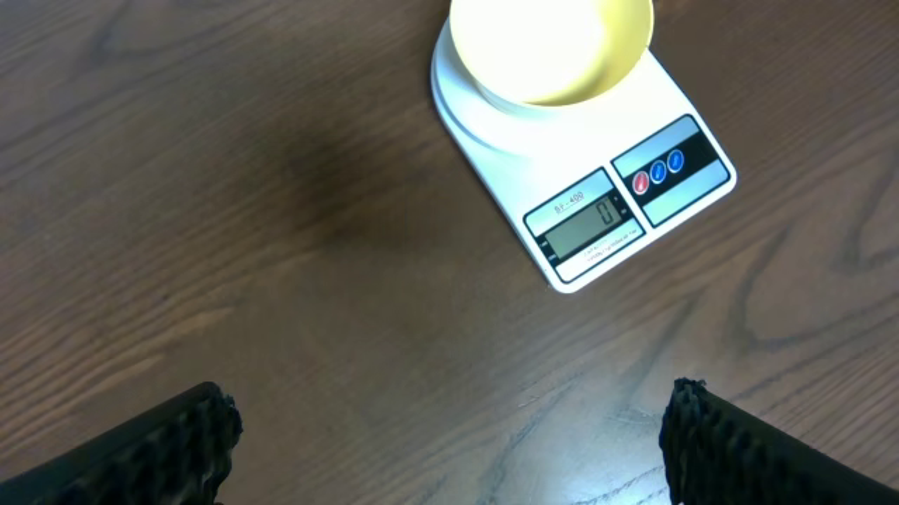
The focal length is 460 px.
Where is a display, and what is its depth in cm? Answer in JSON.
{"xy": [597, 218], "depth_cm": 31.0}
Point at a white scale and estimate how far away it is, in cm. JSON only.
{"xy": [597, 177], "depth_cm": 31.3}
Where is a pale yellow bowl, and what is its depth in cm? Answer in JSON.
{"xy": [551, 51], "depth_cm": 30.5}
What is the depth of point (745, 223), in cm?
32.2
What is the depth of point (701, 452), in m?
0.085
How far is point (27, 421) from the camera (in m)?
0.322
